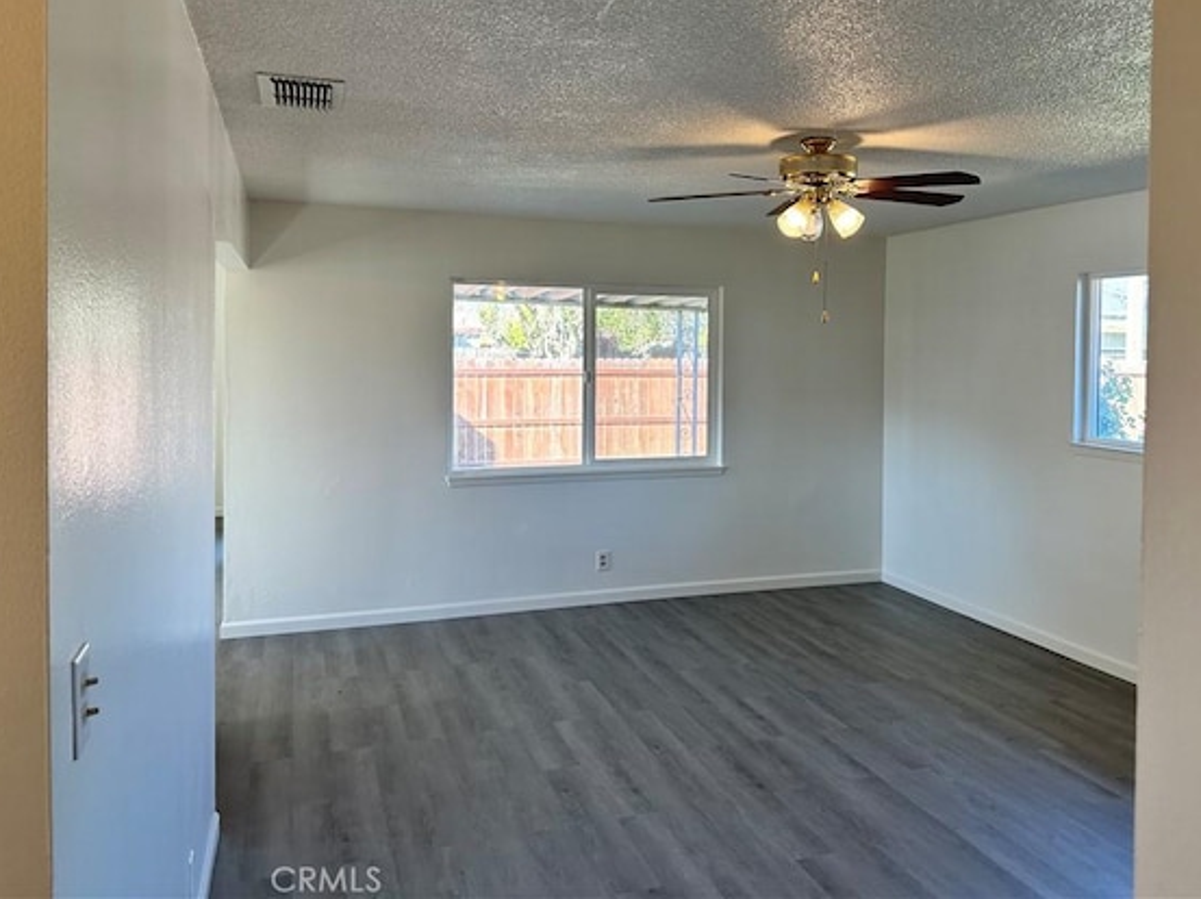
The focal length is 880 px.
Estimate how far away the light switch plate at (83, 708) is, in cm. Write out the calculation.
Edges: (78, 647), (80, 759)
Physical size ≈ 13.3 cm
Size in the image = √((80 − 78)² + (759 − 647)²) = 112 px
Depth = focal length × physical size ÷ size in the image = 880 × 13.3 ÷ 112 = 104.5 cm
